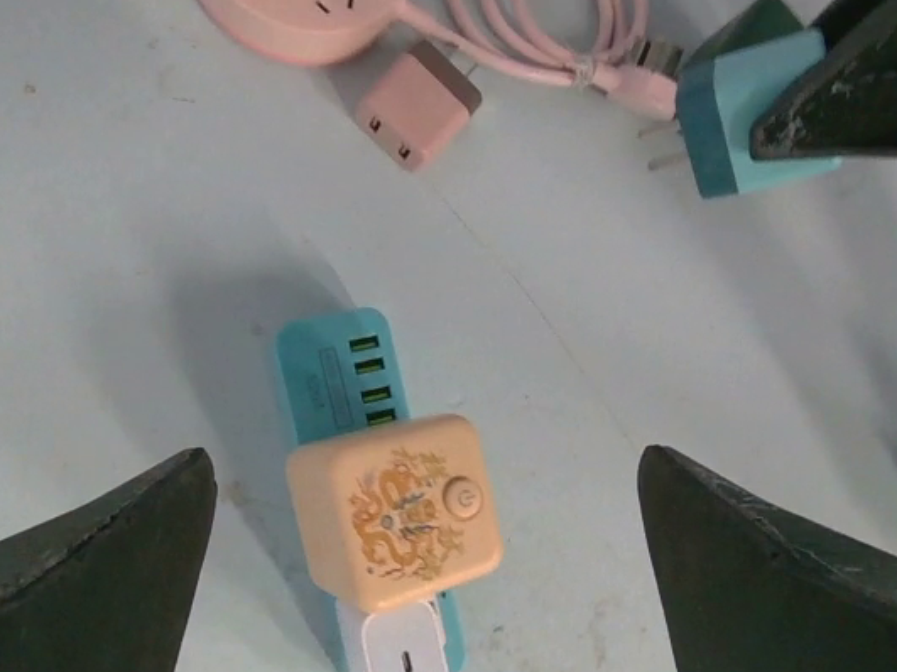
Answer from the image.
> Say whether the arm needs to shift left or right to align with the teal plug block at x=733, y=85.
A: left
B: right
B
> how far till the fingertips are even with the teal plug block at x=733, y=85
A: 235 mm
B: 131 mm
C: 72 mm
B
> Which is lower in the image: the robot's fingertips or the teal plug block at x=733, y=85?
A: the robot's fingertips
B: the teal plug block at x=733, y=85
A
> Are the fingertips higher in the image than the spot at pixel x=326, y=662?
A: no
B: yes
B
